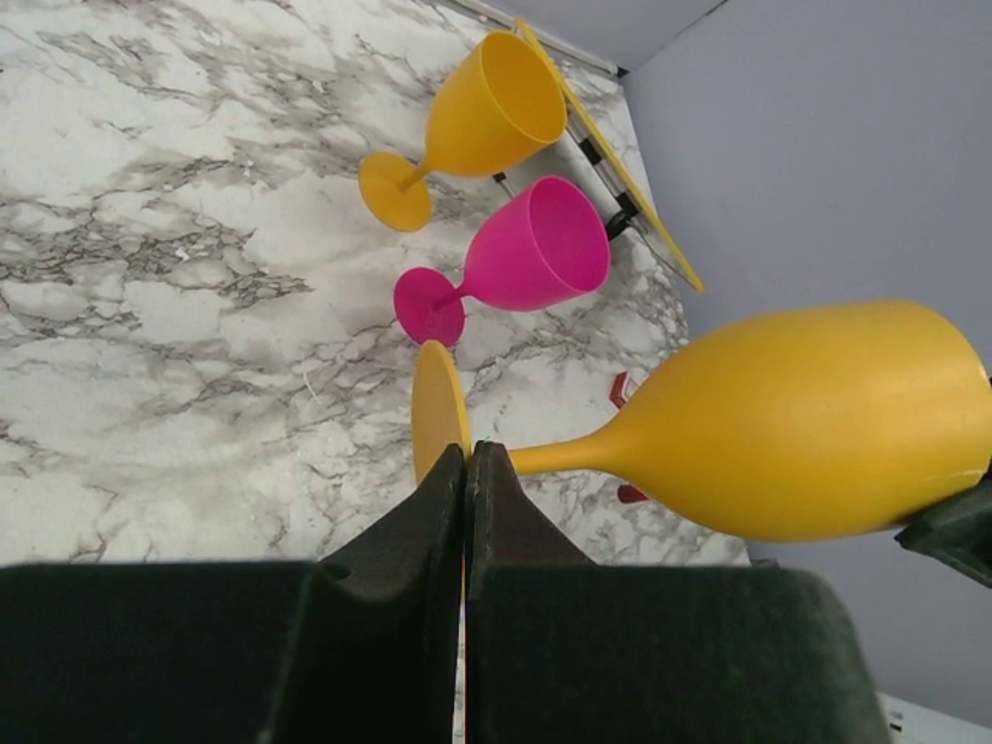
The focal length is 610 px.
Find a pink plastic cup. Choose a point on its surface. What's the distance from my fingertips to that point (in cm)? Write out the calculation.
Where the fingertips would meet: at (472, 455), depth: about 14.9 cm
Pink plastic cup: at (538, 254), depth: about 38.9 cm
Ahead = object depth - fingertip depth = 38.9 - 14.9 = 24.0 cm
Right of the fingertips: about 3.1 cm
Down from the fingertips: about -9.8 cm
Distance = sqrt(ahead^2 + right^2 + down^2) = sqrt(24.0^2 + 3.1^2 + (-9.8)^2) = 26.1 cm
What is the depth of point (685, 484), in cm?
18.3
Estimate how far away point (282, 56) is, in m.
0.49
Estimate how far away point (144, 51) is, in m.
0.41
